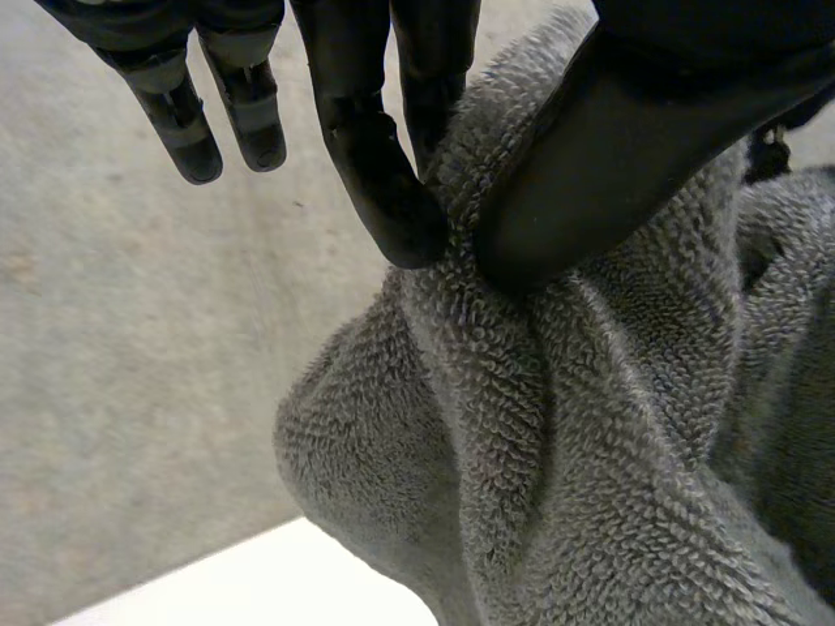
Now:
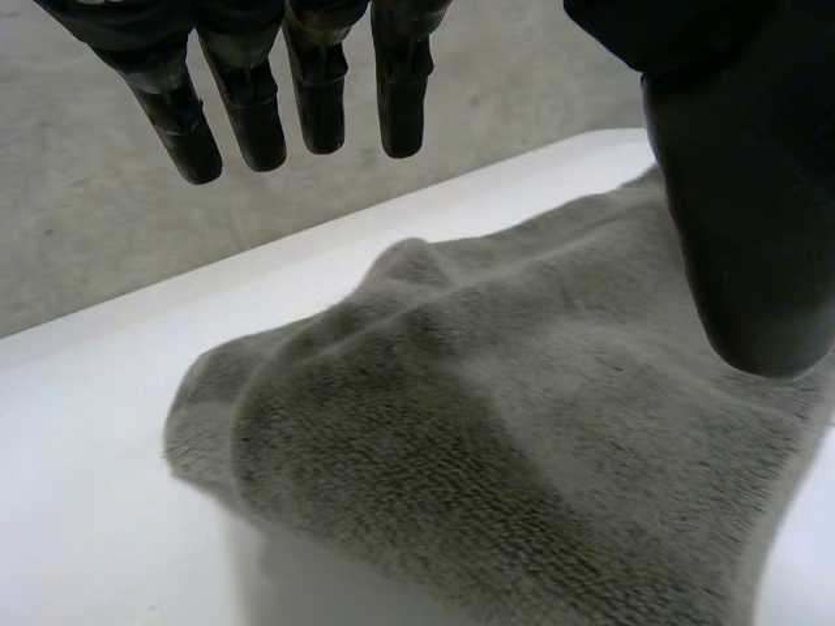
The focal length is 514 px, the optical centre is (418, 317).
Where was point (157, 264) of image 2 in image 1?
[229, 528]
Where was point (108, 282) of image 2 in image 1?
[181, 549]
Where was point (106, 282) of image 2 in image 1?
[179, 549]
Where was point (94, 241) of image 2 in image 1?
[176, 509]
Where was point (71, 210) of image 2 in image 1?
[160, 481]
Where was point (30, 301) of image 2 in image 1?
[103, 574]
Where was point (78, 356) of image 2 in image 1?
out of view
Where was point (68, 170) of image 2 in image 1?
[166, 443]
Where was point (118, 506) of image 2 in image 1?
out of view
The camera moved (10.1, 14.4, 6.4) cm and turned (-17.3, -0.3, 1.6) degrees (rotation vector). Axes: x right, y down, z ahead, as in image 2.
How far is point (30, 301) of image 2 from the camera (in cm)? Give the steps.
In image 1: (103, 574)
Lens distortion: small
Without the rotation = (103, 574) rotated by (17.3, 0.3, -1.6) degrees = (141, 408)
Parallax in x = 141 - 30 = 111 px
Pixels from centre = 141 - 418 = -277 px
Depth = (focal length * move right - pixels from centre * move ahead) / parallax = (514 * 10.1 - (-277) * 6.4) / 111 = (5191.4 - (-1772.8)) / 111 = 6964.2 / 111 = 62.7 cm
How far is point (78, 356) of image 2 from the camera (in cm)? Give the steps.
In image 1: out of view, so can't triangulate
Depth ≈ 46.7 cm
